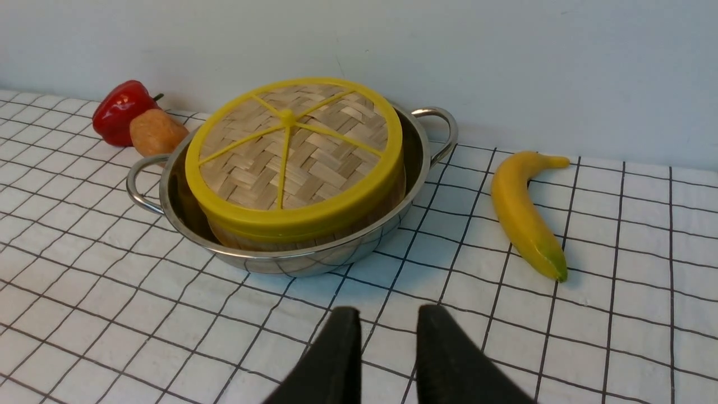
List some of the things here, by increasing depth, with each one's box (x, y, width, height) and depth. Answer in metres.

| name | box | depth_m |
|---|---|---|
| yellow bamboo steamer | [186, 77, 220, 174] | 0.478 |
| yellow banana | [491, 151, 78, 131] | 0.486 |
| silver metal pot | [126, 105, 332, 172] | 0.505 |
| brown potato | [130, 109, 58, 48] | 0.628 |
| red bell pepper | [92, 80, 71, 66] | 0.669 |

